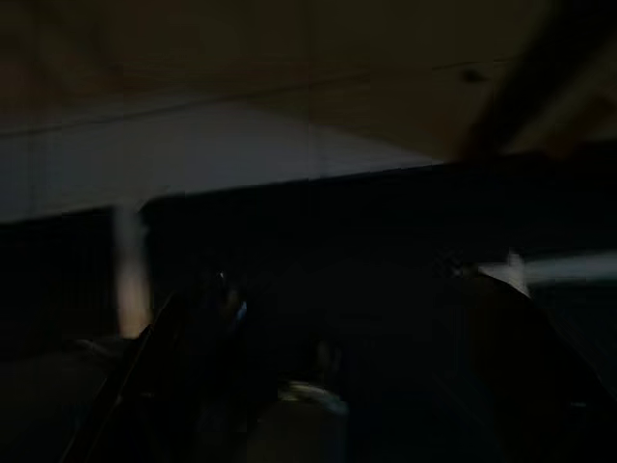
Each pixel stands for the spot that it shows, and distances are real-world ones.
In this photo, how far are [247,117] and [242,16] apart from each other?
0.22m

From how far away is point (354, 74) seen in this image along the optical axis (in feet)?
2.45

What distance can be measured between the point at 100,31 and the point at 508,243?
2.976ft

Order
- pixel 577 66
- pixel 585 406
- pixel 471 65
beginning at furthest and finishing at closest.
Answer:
pixel 471 65 → pixel 577 66 → pixel 585 406

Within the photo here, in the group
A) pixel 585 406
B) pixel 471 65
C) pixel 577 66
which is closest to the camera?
pixel 585 406

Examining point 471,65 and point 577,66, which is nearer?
point 577,66

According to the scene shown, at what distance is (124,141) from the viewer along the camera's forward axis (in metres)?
0.78

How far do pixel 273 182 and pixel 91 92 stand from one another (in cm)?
44.5

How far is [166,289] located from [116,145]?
319 millimetres

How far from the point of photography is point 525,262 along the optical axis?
635 mm

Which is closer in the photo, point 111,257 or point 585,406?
point 585,406

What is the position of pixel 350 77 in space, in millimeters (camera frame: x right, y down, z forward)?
(81, -287, 747)

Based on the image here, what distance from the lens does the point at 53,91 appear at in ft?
2.69

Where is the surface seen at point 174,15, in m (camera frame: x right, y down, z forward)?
(-0.278, -0.439, 0.807)

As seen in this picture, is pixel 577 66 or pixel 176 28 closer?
pixel 577 66

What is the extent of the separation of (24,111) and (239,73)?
47.1 cm

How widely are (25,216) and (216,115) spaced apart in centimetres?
44.1

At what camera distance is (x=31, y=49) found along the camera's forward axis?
0.84 meters

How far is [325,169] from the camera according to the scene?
2.345 feet

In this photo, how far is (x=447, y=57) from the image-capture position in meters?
0.73

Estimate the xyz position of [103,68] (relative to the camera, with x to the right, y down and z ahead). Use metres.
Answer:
(-0.429, -0.332, 0.811)

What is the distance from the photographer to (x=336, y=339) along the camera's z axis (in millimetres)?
652

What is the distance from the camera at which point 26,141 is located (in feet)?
2.67
